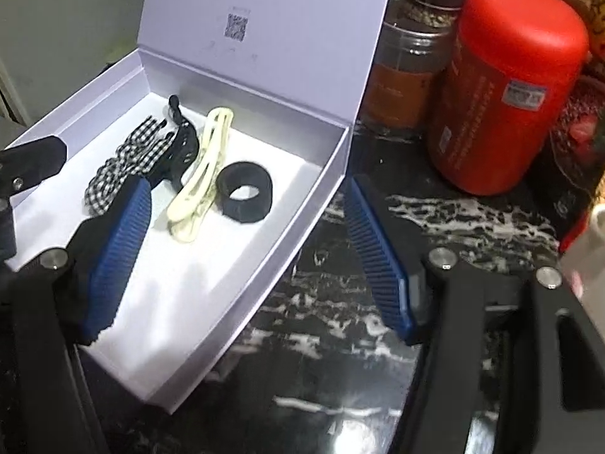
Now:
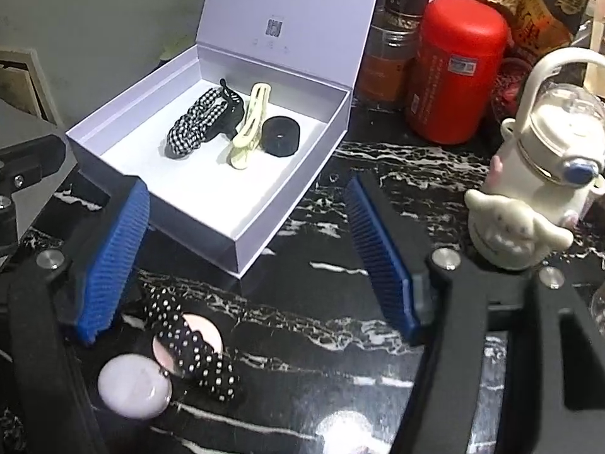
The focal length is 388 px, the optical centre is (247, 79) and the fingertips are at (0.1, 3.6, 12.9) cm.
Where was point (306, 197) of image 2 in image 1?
[278, 291]
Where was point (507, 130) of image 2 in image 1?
[597, 227]
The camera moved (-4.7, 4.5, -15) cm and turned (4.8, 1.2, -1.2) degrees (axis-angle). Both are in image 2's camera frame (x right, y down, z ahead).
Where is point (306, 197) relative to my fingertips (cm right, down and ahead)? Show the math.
In image 1: (278, 291)
Lens distortion: too large to triangulate
Depth by eye ≈ 37.4 cm
Right of the camera ≈ 6.0 cm
Down from the camera ≈ 11.9 cm
From the fingertips = (right, down, depth) − fingertips = (6.0, 11.9, 37.4) − (0.1, 3.6, 12.9) = (5.9, 8.3, 24.5) cm
If I closed now, would that point be between the fingertips? no
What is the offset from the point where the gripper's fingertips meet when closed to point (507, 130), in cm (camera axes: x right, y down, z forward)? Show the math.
In image 1: (597, 227)
Lens distortion: too large to triangulate
Depth by eye ≈ 26.9 cm
Right of the camera ≈ 21.7 cm
Down from the camera ≈ 4.3 cm
From the fingertips = (right, down, depth) − fingertips = (21.7, 4.3, 26.9) − (0.1, 3.6, 12.9) = (21.6, 0.7, 14.0) cm
If I closed now, would that point be between the fingertips? no
